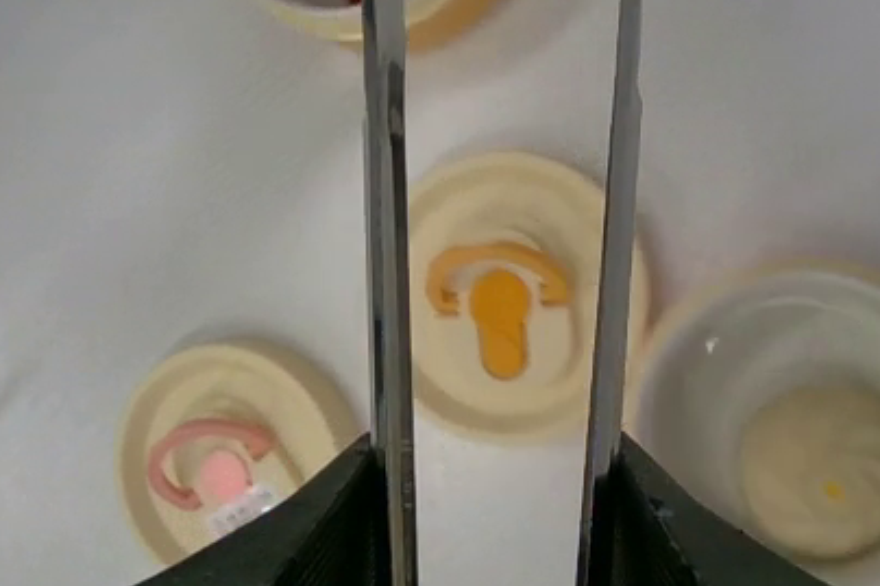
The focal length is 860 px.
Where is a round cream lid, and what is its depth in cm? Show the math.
Pixel: (502, 223)
Endpoints: (506, 153), (506, 441)
Size in the image = 441 - 153 = 288 px
Actual size ≈ 11.1 cm
Depth = focal length × actual size / size in the image = 860 × 11.1 / 288 = 33.1 cm
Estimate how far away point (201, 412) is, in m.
0.377
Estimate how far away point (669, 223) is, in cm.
32.8
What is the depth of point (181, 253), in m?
0.386
